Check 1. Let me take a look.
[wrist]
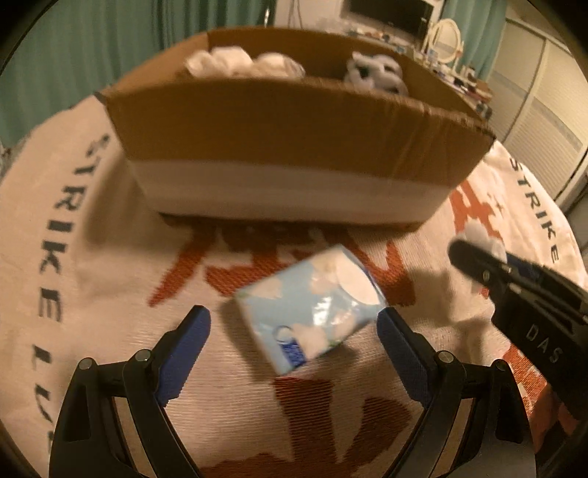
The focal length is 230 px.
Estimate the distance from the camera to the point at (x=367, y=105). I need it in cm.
7.3 centimeters.
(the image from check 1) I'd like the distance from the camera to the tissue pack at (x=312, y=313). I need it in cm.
11.4 centimeters.
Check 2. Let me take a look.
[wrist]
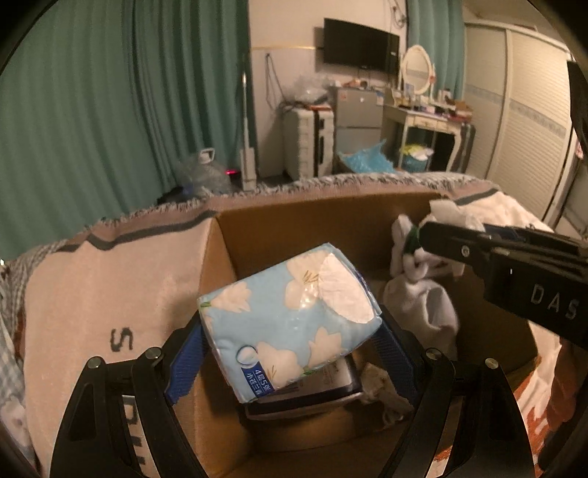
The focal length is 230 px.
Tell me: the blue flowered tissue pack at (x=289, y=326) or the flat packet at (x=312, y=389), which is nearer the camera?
The blue flowered tissue pack.
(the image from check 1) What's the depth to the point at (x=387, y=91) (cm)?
16.6 centimeters.
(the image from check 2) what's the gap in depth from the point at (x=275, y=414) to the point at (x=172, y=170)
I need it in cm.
159.2 centimeters.
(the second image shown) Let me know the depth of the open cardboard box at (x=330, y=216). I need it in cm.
18.9 centimeters.
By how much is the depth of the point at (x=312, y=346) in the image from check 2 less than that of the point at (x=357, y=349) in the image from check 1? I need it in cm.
3.8 centimeters.
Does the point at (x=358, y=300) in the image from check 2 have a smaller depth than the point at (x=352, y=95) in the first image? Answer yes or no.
No.
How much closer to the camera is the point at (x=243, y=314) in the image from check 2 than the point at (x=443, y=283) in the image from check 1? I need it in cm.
6.0 centimeters.
